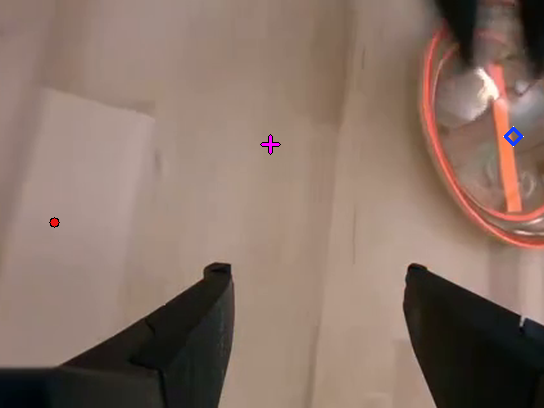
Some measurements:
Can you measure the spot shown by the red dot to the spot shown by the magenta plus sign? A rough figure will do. 0.10 m.
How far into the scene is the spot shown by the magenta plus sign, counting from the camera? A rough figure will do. 0.20 m.
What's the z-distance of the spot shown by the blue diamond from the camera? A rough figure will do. 0.27 m.
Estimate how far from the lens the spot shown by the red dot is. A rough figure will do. 0.16 m.
